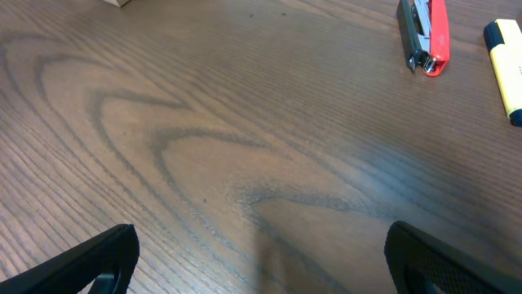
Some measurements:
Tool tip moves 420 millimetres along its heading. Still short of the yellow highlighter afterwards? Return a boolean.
false
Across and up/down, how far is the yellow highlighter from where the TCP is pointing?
right 221 millimetres, up 63 millimetres
